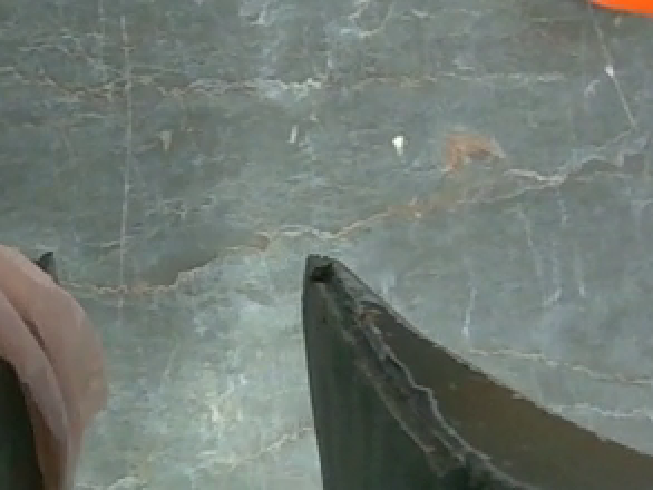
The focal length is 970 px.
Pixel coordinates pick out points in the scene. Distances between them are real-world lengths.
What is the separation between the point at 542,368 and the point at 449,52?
104 mm

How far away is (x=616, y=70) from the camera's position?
1.048 feet

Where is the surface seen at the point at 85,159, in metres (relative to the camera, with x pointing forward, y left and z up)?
(0.286, 0.074, 0.026)

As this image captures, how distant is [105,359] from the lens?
29.0cm

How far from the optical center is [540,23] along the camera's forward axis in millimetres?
314

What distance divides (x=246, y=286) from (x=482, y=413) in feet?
0.69

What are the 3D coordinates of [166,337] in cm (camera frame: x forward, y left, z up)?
(29.3, 5.0, -2.8)

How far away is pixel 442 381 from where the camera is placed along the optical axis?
99 millimetres

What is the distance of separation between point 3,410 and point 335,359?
0.142 ft

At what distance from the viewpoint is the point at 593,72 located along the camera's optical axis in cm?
31.8

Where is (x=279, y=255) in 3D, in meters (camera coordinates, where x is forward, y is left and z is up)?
(0.299, 0.015, -0.003)

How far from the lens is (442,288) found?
310 mm

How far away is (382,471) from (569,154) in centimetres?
23.6

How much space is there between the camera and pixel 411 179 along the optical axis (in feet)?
1.01

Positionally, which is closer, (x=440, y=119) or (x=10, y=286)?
(x=10, y=286)

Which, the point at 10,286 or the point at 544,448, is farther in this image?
the point at 10,286

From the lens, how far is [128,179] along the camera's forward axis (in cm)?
28.9

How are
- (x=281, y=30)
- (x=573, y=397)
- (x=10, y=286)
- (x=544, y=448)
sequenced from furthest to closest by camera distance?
(x=573, y=397) > (x=281, y=30) > (x=10, y=286) > (x=544, y=448)

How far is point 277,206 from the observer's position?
0.980ft

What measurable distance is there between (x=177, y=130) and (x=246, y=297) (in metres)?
0.06

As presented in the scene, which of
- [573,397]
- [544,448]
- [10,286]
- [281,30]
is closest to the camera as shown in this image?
[544,448]

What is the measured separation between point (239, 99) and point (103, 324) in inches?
3.17
